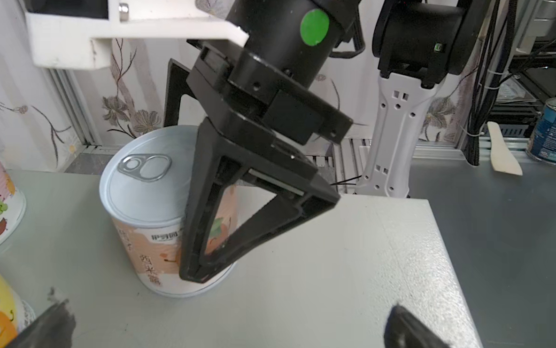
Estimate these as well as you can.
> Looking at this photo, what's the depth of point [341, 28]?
About 150mm
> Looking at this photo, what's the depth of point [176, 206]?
About 152mm
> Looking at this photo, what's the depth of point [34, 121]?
About 714mm
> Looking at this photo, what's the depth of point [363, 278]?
About 197mm
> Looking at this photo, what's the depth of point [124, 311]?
About 177mm
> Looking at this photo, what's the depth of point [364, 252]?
About 209mm
